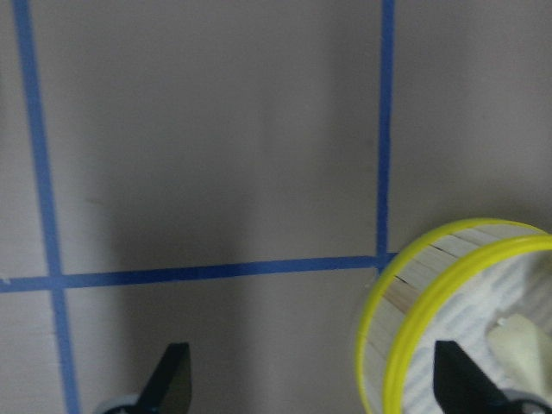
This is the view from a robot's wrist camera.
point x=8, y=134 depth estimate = 10 in.
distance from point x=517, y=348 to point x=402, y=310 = 5 in.
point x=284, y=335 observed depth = 12 in.
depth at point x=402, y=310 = 11 in.
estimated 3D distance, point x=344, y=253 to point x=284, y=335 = 3 in.
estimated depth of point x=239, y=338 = 12 in.
